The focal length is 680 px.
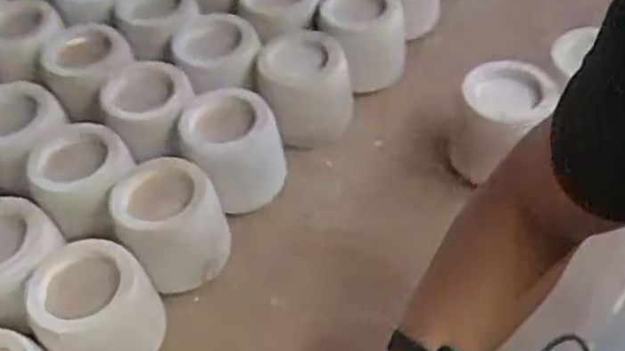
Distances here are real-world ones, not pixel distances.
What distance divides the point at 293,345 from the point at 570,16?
85.8cm

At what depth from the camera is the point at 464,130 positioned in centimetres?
101.3

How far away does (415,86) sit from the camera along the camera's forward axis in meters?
1.069

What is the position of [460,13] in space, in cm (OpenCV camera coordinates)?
(23.8, -26.0, 109.3)

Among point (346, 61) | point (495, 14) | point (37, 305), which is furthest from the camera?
point (495, 14)

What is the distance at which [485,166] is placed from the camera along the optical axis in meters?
1.042

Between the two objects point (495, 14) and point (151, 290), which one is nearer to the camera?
point (151, 290)

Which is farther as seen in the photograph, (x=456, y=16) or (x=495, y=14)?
(x=495, y=14)

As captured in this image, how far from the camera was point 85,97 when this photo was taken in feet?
2.996

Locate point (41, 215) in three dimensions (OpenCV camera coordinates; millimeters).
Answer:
(-321, 47, 803)

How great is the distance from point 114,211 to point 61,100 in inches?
9.93

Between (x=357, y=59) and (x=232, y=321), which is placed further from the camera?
(x=357, y=59)

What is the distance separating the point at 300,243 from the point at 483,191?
0.426 m

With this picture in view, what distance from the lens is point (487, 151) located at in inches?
40.79

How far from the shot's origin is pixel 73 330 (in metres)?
0.696

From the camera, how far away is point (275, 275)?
33.95 inches

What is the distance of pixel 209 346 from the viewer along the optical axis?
831 mm

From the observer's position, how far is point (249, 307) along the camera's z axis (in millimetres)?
844

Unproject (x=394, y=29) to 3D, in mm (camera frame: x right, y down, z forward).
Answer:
(119, -210, 983)

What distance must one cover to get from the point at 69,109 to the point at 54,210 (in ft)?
0.615

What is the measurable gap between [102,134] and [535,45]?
853mm

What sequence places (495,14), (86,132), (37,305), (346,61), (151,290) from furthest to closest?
(495,14), (346,61), (86,132), (151,290), (37,305)

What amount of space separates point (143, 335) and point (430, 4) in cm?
63.3
